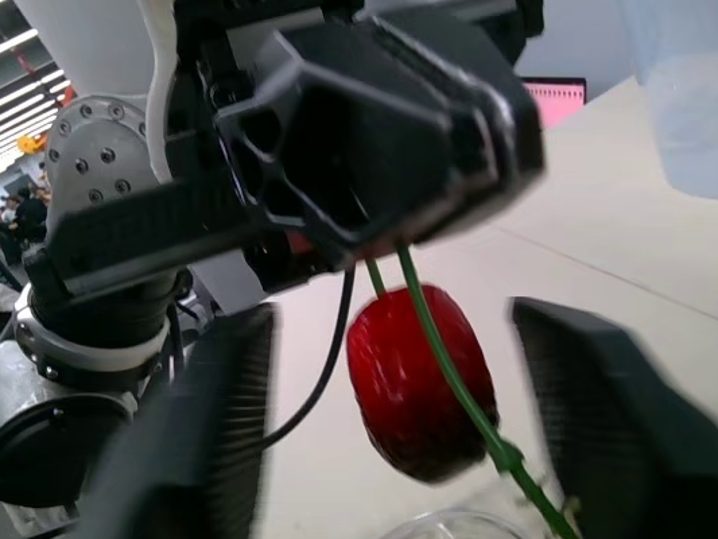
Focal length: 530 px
[request] Is the spot at <294, 186> further away from the camera than the spot at <252, 11>? (Y/N)
[reply] N
[request] Quick one: depth of the spot at <659, 12> in centimeters? Leave out the unit.
[reply] 37.6
[request] Along the viewing direction, how far away is the spot at <694, 178> in centimeters? Leave out the unit.
[reply] 42.6
[request] For my depth test, please say which of the spot at <35, 365> and the spot at <49, 295> is the farther object.
[reply] spot at <35, 365>
